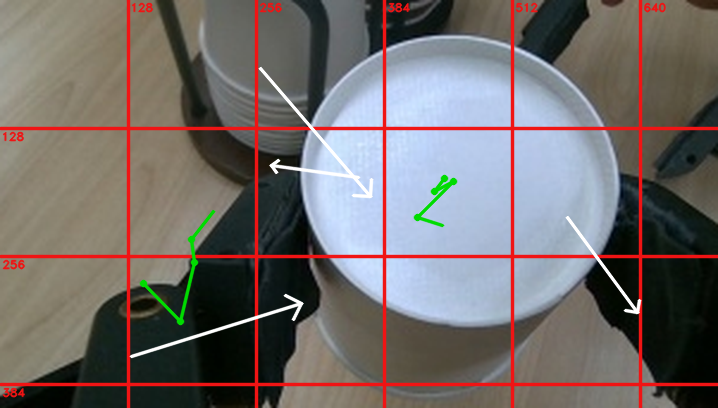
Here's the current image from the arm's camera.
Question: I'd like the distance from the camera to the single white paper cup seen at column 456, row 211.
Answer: 8.6cm

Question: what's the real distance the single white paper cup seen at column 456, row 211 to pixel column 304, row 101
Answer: 15.0cm

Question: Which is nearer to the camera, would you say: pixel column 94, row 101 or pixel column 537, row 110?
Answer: pixel column 537, row 110

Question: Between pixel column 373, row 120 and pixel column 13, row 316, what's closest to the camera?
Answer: pixel column 373, row 120

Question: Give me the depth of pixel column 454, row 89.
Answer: 9.3cm

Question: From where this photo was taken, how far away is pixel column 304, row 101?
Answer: 22.4cm

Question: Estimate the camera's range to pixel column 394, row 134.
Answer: 9.1cm

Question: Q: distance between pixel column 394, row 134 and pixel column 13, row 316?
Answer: 21.5cm

